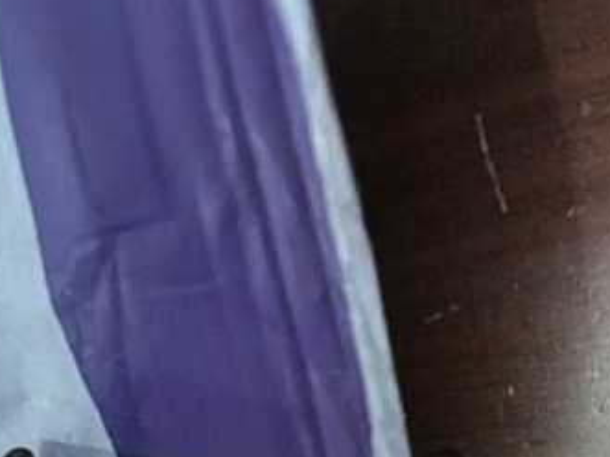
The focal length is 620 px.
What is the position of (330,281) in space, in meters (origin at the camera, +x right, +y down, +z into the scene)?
(0.003, 0.006, 0.071)

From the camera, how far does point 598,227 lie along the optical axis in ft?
0.345

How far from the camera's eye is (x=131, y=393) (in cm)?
8.3

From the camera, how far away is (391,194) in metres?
0.116

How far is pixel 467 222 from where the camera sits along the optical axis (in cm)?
11.2

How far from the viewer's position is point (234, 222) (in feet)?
0.240

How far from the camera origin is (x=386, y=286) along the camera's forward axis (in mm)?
120

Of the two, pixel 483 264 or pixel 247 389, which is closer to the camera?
pixel 247 389

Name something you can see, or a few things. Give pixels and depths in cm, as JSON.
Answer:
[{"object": "bag", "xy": [117, 164], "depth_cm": 7.6}]

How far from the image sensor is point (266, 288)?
74mm

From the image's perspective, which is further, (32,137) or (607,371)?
(607,371)

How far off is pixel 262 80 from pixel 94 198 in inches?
1.08

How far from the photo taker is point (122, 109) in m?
0.074

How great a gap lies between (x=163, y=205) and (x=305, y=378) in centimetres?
2.8

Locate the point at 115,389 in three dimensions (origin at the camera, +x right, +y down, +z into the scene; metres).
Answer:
(-0.026, 0.023, 0.084)

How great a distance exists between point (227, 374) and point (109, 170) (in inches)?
1.20
